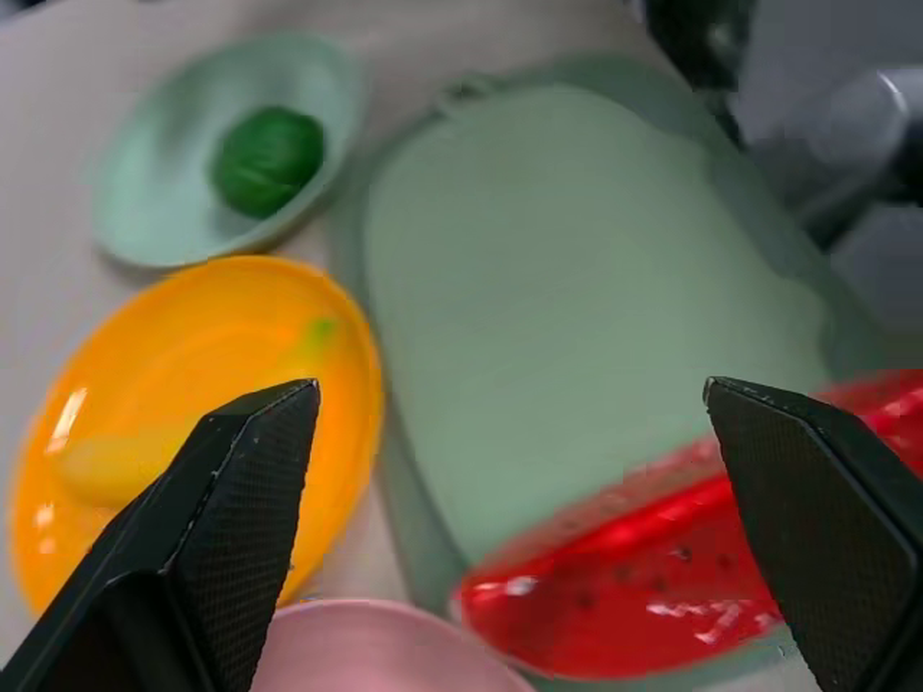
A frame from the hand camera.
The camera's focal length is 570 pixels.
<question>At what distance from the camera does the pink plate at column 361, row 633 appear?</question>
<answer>20.7 cm</answer>
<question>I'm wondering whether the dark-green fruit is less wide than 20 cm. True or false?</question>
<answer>true</answer>
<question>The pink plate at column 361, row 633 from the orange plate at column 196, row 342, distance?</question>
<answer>18.2 cm</answer>
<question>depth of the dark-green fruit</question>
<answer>30.9 cm</answer>
